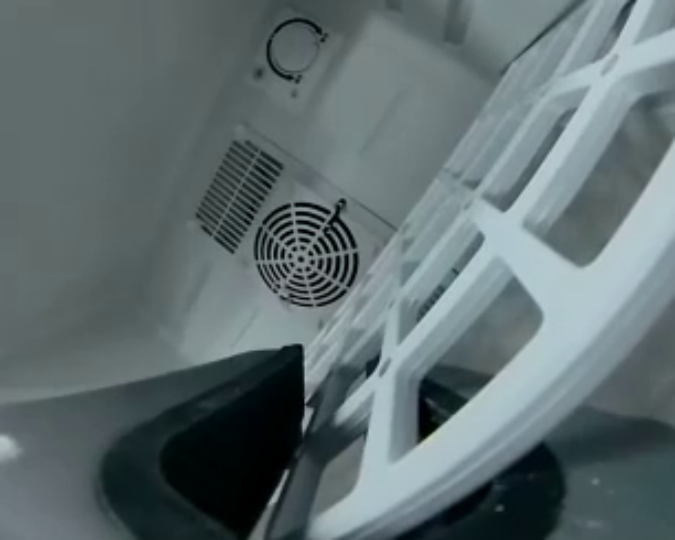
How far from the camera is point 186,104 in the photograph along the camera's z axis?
0.198 metres

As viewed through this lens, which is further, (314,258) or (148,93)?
(314,258)

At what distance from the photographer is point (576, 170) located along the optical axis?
59mm

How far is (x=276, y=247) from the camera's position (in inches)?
9.55

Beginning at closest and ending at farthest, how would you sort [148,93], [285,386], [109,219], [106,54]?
[285,386]
[106,54]
[148,93]
[109,219]

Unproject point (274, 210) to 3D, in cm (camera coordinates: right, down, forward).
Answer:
(-4.6, -4.2, 23.5)

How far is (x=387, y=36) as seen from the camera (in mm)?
176

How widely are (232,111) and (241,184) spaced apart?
0.180 ft

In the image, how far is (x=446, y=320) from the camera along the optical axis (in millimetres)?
80

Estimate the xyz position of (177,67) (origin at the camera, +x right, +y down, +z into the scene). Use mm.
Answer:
(-100, -120, 168)

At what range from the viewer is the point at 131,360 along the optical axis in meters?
0.274

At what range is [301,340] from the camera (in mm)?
267

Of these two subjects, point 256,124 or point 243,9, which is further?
point 256,124

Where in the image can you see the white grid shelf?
(601, 188)

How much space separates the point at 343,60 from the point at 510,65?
0.108 m

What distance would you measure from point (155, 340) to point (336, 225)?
8.25 inches

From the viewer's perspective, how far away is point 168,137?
208 millimetres

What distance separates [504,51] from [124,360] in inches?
13.94
